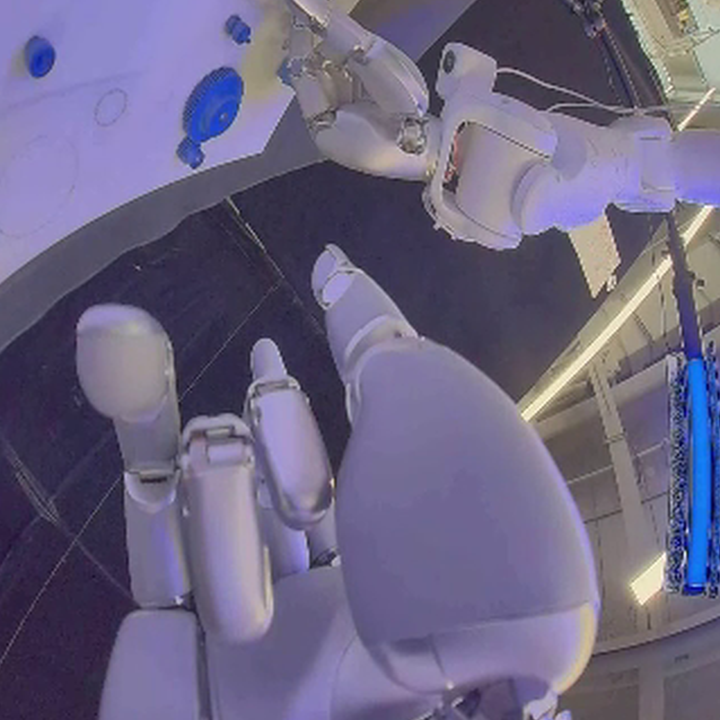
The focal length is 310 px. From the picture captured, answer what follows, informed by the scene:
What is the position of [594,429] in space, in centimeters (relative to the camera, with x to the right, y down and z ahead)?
(231.7, 52.1, 244.3)

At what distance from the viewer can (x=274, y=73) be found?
262 mm

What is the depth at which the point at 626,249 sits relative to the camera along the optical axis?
101.0cm

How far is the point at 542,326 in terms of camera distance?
1.10m

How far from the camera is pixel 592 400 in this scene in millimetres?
2558

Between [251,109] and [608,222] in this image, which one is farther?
[608,222]

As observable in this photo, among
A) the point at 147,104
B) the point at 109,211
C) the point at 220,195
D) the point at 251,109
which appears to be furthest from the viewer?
the point at 220,195

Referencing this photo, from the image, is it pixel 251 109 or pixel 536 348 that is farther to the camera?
pixel 536 348

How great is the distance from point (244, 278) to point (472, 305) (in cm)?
78.9

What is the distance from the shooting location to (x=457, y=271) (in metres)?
1.03

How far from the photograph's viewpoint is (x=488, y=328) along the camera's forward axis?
43.46 inches

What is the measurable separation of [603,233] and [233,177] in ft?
4.42

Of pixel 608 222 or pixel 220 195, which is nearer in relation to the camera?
pixel 220 195

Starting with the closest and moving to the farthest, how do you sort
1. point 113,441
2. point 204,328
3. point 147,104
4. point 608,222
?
point 147,104 < point 113,441 < point 204,328 < point 608,222

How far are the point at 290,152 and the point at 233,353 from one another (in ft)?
1.60

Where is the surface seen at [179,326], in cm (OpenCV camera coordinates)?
(-46.2, -7.5, 70.2)

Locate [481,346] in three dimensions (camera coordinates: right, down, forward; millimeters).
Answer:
(471, -45, 1125)

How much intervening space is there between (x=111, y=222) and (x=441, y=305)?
100.0 centimetres

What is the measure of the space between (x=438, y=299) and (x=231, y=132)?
882mm

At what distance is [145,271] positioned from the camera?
0.62m

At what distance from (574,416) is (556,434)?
24.5cm

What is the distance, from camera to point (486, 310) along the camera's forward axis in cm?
108.3

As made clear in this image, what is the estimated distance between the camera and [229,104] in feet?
0.71
